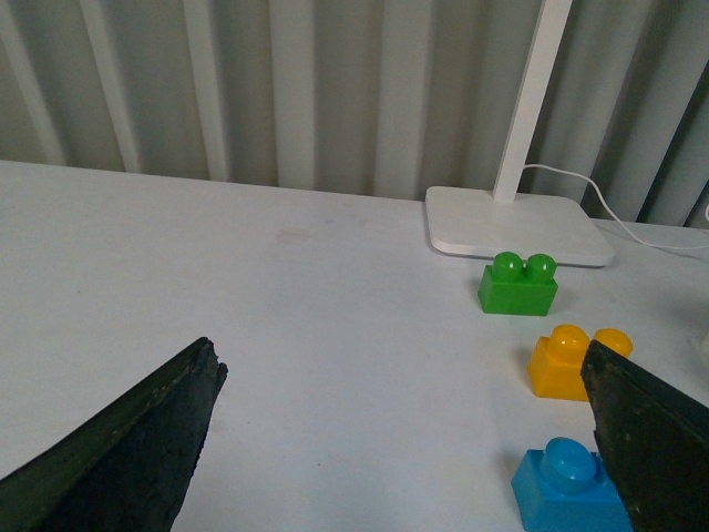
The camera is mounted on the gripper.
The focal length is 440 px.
When handing tools across in bottom-to-top image order, which of the green brick at (519,285) or the blue brick at (565,488) passes over last? Format: JSON
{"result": "the green brick"}
If the robot must leave behind whichever item appears nearer the bottom of the photo, which of the yellow block at (565,364) or the blue brick at (565,488) does it take? Format: JSON
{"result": "the yellow block"}
